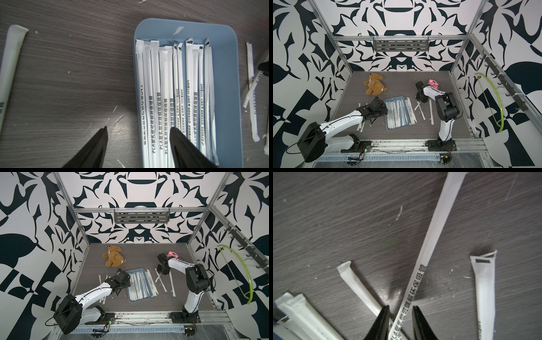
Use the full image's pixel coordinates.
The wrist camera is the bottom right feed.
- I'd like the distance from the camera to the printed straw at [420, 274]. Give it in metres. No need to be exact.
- 0.10 m
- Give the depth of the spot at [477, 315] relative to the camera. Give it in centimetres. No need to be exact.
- 11 cm
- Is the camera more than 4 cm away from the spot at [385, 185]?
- Yes
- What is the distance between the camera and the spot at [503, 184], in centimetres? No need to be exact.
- 7 cm
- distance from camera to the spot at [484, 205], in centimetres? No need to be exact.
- 8 cm
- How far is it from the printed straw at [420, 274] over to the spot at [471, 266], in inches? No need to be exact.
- 2 in
